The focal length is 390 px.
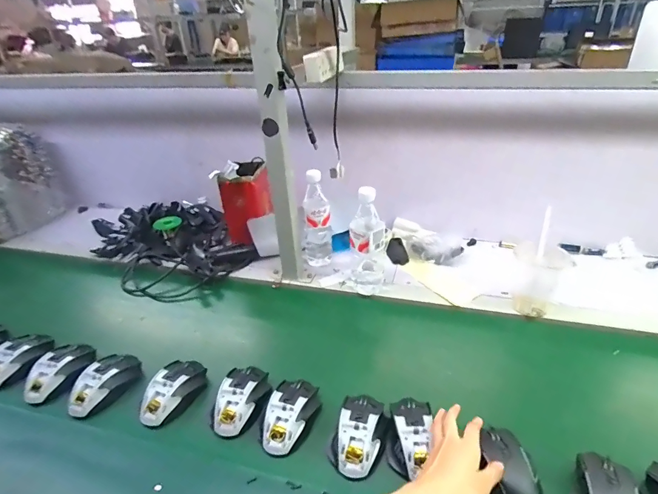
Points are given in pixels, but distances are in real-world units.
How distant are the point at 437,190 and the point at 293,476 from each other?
2.291ft

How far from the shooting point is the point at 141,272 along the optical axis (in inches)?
37.76

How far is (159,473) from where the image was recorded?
52.6cm

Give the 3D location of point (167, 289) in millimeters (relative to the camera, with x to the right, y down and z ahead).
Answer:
(-366, 97, 907)

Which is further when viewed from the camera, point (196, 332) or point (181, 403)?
point (196, 332)

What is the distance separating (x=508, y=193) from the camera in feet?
3.04

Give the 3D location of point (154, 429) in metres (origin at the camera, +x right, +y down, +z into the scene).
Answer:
(-0.256, 0.268, 0.588)

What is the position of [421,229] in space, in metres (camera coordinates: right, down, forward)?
(0.238, -0.046, 1.002)

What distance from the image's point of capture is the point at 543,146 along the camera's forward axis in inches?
33.83

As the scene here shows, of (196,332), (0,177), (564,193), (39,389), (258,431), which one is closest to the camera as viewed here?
(258,431)

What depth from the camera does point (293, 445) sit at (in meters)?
0.54

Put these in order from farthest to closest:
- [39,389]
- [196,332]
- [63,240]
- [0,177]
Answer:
1. [63,240]
2. [0,177]
3. [196,332]
4. [39,389]

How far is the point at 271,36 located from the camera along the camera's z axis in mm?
623

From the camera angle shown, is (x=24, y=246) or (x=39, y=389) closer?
(x=39, y=389)

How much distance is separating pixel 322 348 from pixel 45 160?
1091mm

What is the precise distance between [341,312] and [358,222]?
0.619ft

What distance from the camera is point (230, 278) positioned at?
90.0 centimetres

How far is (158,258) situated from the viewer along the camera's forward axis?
0.99 meters

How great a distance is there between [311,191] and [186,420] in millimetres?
498

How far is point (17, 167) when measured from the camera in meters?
1.13

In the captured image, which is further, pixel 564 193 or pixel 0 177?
pixel 0 177

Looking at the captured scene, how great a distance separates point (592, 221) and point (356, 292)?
0.57 meters

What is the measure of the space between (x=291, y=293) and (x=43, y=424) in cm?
45.8
